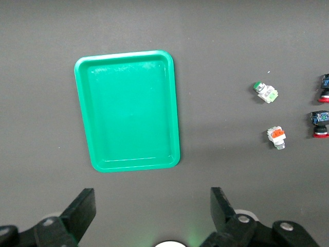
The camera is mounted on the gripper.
### Quick check: width of the green tray near (x=128, y=110)?
26.4 cm

### I'd like the distance from the camera to the green tray near (x=128, y=110).
57.7 cm

